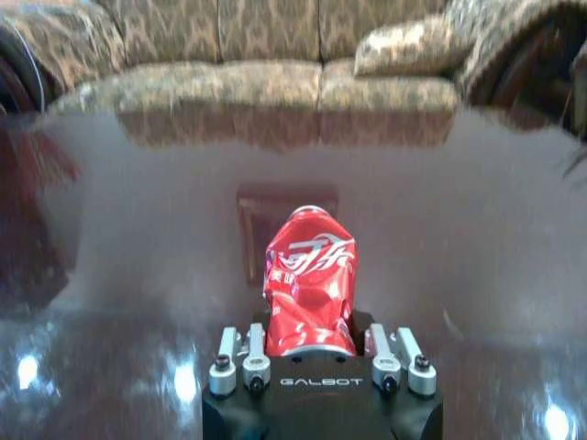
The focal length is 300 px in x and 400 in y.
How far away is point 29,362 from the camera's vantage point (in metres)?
0.239

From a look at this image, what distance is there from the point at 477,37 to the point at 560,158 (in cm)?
71.9

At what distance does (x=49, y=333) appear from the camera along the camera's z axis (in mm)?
259

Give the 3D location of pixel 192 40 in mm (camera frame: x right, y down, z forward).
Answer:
(-561, -750, 1600)

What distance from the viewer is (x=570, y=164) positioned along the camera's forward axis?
47.1 cm

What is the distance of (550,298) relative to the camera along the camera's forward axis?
0.883 ft

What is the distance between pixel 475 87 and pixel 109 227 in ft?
3.640

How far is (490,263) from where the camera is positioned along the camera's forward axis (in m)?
0.306

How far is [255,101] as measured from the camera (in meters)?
1.078

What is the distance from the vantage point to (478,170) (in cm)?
46.7

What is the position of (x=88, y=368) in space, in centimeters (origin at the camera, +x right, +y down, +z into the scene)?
(-16.3, 8.4, 23.2)

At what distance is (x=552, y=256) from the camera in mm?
311

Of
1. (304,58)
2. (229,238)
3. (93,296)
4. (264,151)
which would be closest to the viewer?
(93,296)

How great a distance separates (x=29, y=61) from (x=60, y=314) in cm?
136.6

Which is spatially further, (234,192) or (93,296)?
(234,192)

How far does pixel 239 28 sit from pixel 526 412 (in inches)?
66.15

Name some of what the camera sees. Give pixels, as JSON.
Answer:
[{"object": "crushed red can", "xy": [309, 291]}]

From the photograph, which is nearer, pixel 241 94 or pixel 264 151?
pixel 264 151
